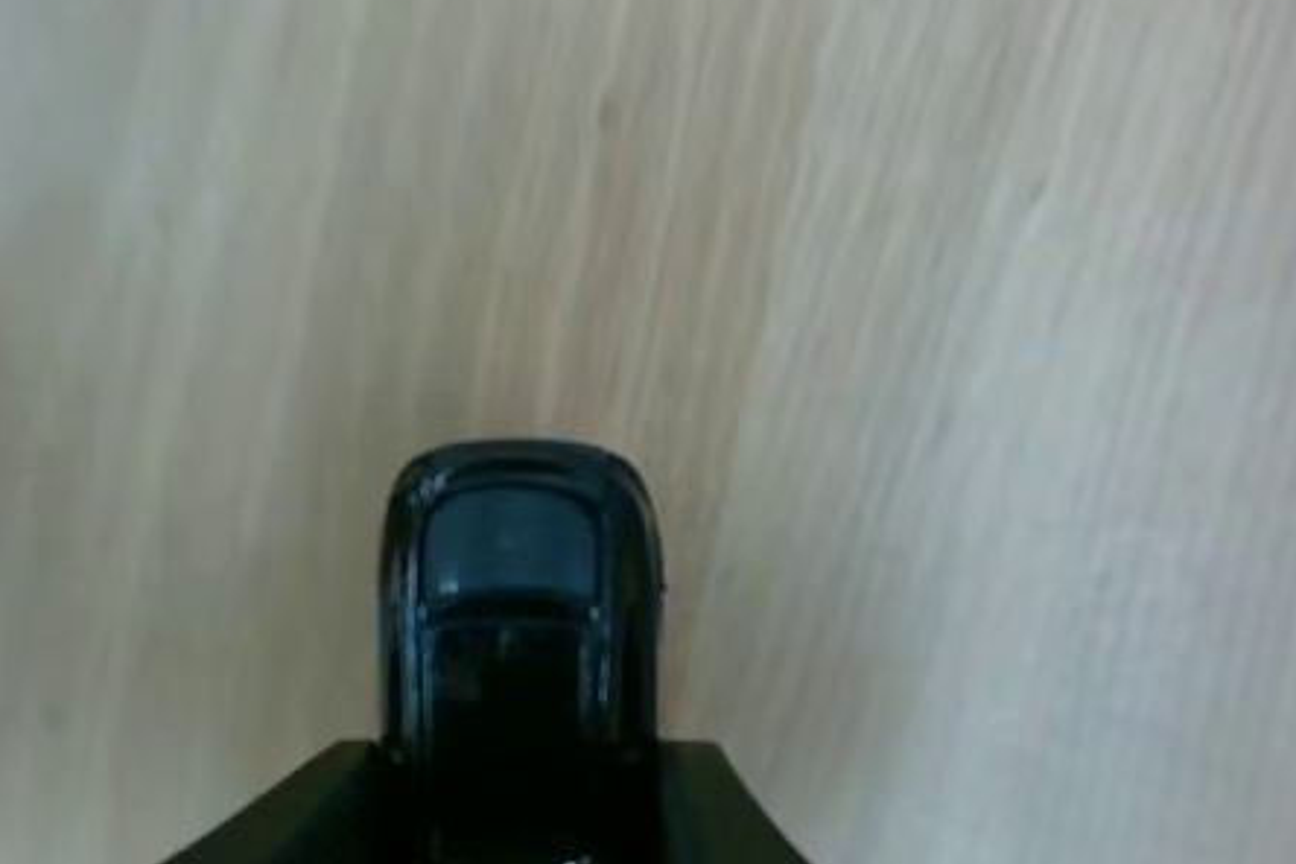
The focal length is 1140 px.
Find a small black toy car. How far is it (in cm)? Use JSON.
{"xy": [518, 561], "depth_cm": 11.0}
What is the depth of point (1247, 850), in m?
0.143
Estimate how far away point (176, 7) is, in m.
0.132
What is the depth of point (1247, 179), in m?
0.137
